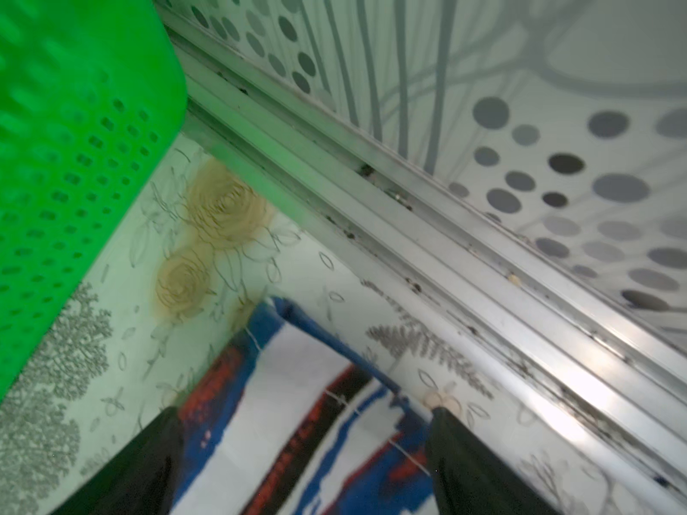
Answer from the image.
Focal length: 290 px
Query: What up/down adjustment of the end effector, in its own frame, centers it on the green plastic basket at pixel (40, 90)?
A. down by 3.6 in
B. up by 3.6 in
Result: B
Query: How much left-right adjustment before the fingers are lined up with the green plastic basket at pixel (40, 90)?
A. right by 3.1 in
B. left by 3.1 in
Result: B
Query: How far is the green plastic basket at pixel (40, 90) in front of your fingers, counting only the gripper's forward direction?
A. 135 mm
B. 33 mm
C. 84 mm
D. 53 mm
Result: B
